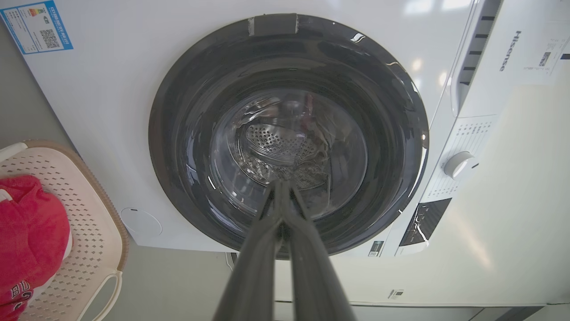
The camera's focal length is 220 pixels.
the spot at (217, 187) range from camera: 0.468 m
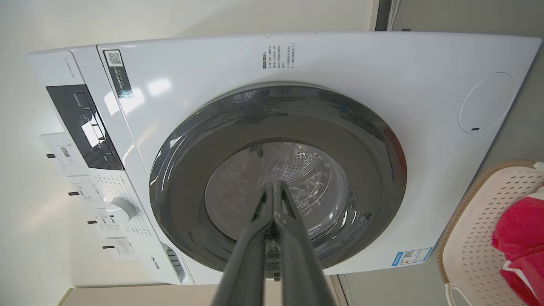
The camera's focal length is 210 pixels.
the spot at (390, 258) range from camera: 0.537 m
